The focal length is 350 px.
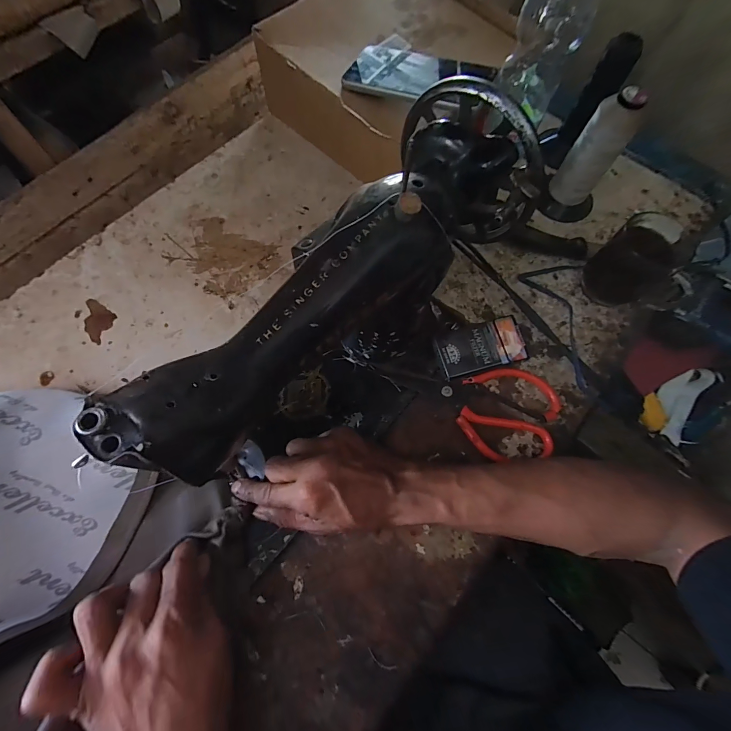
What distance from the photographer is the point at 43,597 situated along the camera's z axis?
0.30 metres

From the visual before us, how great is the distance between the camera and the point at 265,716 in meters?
0.28

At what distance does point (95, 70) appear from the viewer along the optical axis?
732mm

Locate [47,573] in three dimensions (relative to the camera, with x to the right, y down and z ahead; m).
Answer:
(-0.284, 0.186, 0.315)

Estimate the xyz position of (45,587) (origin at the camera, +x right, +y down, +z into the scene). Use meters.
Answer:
(-0.281, 0.195, 0.310)

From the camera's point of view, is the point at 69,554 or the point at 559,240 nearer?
the point at 69,554

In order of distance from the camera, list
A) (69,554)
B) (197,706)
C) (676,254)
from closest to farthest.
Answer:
(197,706)
(69,554)
(676,254)

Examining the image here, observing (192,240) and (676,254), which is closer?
(676,254)

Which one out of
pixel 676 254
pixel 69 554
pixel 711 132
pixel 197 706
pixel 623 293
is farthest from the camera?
pixel 711 132

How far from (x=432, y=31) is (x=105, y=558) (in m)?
0.70

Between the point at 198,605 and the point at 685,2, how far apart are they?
0.87 meters

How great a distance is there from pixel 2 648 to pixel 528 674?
0.48m

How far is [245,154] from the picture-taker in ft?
1.58

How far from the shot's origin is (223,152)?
19.12 inches

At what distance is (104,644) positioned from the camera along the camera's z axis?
0.755 feet

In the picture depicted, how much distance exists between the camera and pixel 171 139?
540mm

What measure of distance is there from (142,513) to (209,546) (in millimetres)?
81

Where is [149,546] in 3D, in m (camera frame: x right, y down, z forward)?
(-0.197, 0.166, 0.322)

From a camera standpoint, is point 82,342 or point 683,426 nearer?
point 82,342

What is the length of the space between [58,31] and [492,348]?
1.874 ft

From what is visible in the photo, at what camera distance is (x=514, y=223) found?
305mm

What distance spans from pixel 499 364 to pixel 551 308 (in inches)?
4.39

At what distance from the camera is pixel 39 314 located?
1.316 feet
